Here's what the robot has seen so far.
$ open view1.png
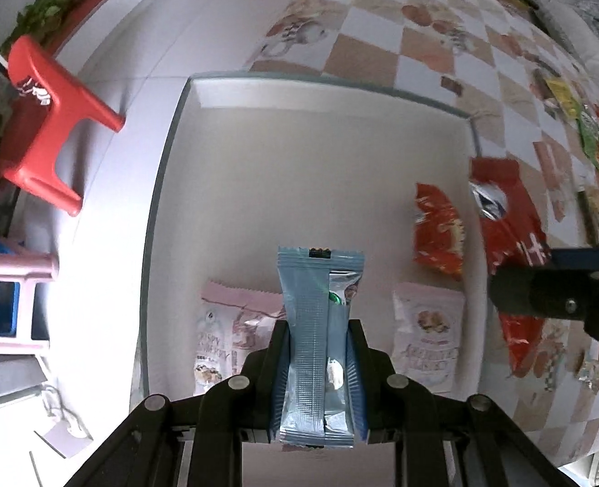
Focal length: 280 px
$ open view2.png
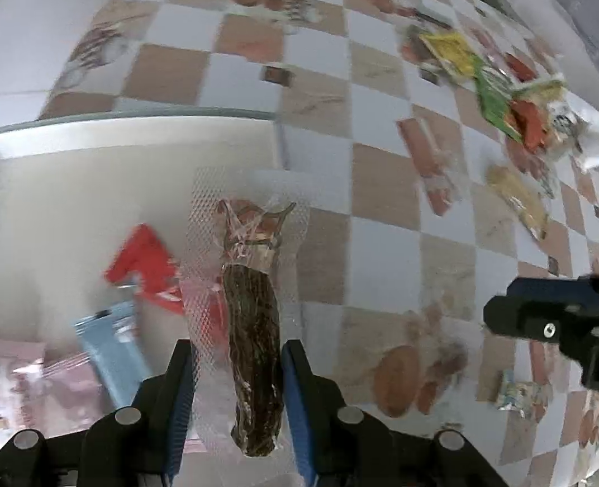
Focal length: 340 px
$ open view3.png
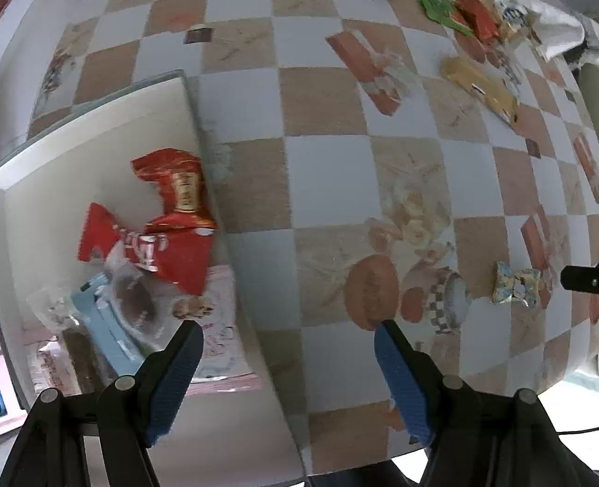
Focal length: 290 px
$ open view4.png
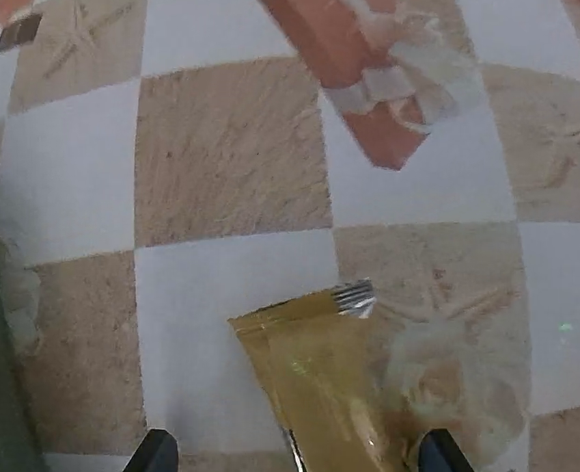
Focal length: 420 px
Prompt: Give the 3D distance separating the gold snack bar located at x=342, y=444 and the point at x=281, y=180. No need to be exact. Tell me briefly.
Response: It comes to 81 mm.

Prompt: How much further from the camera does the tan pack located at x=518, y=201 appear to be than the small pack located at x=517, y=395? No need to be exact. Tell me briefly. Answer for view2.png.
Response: That's about 54 mm.

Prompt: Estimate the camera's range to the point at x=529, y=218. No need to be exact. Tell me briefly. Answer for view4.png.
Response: The camera is 129 mm from the point at x=529, y=218.

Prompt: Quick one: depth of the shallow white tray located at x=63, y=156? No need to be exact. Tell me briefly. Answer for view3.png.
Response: About 168 mm from the camera.

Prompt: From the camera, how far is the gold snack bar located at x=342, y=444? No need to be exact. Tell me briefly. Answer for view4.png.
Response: Somewhere near 103 mm.

